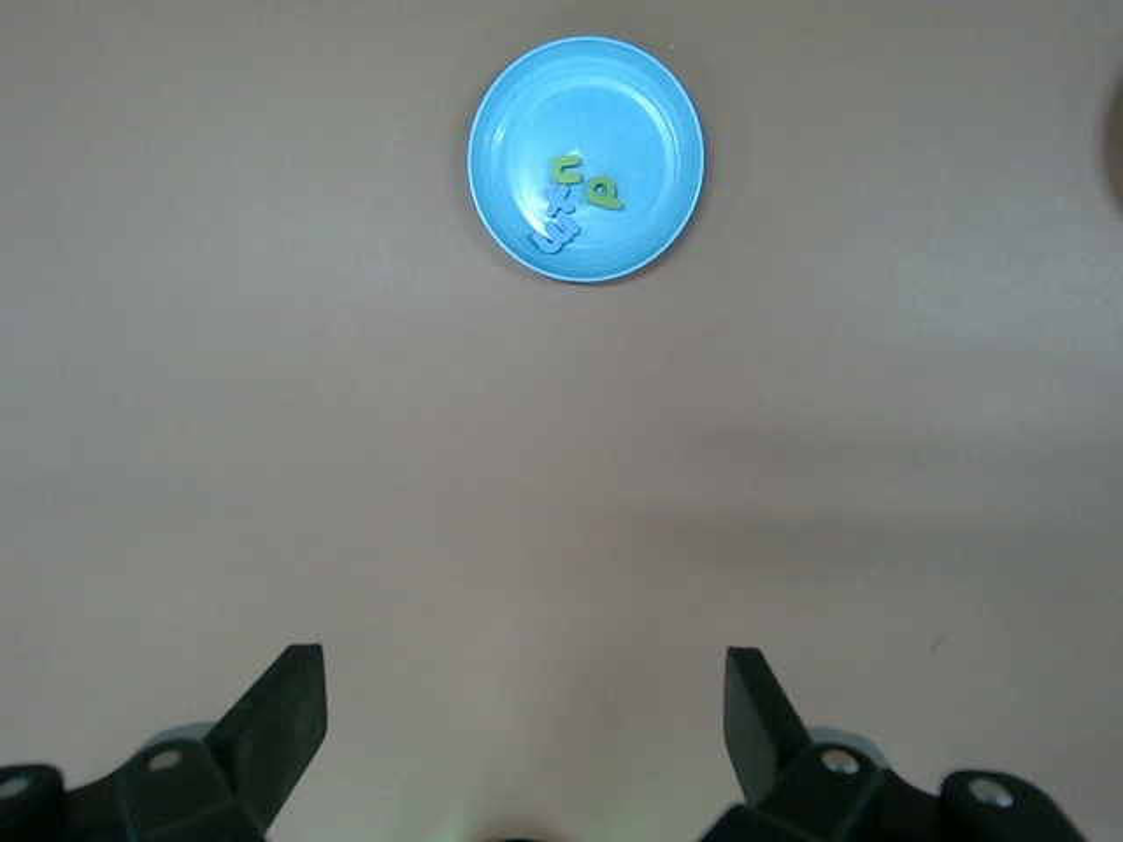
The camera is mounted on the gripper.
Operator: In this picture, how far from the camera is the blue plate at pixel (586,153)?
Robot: About 58.7 centimeters
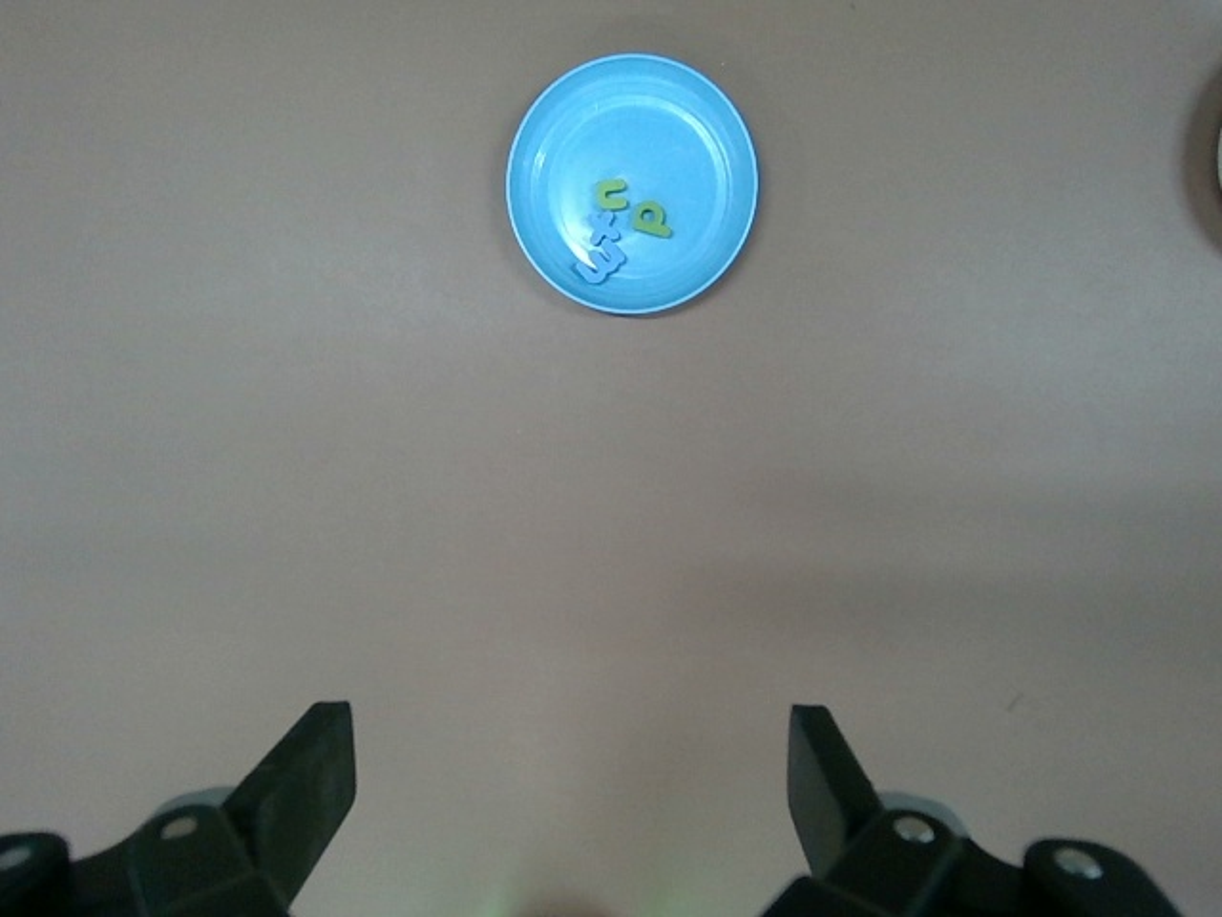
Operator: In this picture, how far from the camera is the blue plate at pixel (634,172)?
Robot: About 60.0 centimeters
